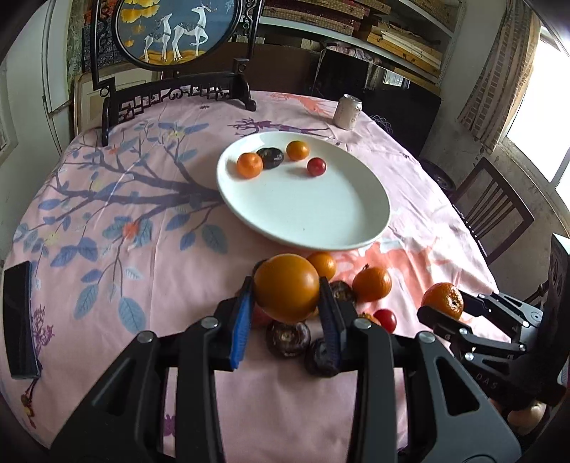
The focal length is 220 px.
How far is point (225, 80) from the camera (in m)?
0.465
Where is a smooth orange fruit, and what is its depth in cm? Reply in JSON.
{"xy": [287, 287], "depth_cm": 10.1}
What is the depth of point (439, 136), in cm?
126.1
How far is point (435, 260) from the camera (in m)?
0.282
